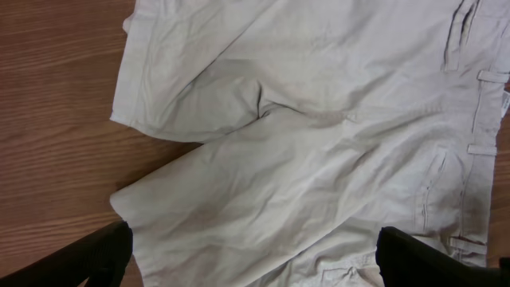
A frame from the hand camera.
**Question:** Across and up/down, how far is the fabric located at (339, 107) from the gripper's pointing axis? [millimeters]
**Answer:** Right 117 mm, down 41 mm.

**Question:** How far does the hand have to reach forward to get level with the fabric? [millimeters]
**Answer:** 281 mm.

